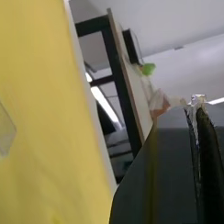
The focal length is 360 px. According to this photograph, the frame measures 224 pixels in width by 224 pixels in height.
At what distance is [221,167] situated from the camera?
0.07 meters

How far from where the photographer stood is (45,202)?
1.167 ft

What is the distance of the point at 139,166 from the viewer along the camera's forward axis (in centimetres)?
7.3

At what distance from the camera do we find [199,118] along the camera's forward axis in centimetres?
9.0

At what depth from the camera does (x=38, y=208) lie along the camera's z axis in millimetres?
337

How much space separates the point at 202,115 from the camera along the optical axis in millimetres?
89

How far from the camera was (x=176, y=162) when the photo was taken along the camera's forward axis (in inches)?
2.65

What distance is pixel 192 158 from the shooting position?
69 millimetres

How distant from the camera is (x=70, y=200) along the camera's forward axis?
0.42m
